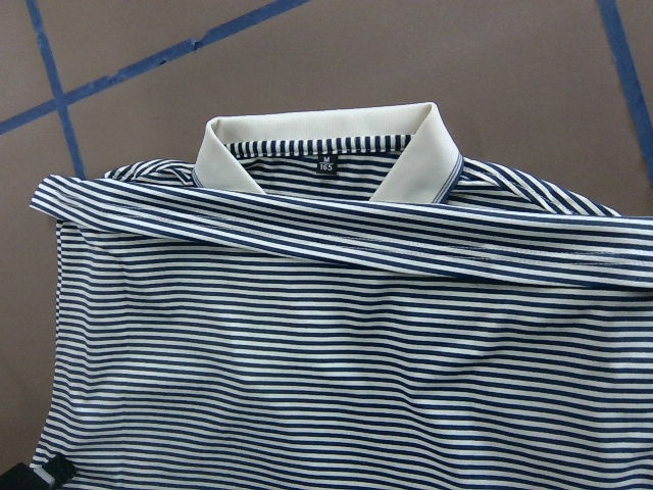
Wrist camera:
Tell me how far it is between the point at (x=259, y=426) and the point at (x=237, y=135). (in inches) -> ~8.0 inches
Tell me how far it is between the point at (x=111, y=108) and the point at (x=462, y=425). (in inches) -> ~13.5 inches
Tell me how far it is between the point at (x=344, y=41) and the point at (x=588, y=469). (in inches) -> ~12.3 inches
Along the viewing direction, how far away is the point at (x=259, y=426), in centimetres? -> ~32.7 centimetres
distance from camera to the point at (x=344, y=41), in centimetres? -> ~32.5 centimetres
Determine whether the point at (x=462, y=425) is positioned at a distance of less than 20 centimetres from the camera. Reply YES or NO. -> NO
